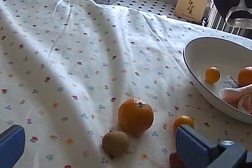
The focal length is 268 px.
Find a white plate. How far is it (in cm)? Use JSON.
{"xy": [197, 48], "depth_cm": 41.9}
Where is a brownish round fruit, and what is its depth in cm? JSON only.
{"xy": [114, 143], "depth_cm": 25.1}
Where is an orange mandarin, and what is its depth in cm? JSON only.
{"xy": [135, 115], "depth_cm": 27.8}
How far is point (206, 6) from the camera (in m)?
2.39
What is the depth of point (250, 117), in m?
0.29
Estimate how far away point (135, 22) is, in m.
0.53
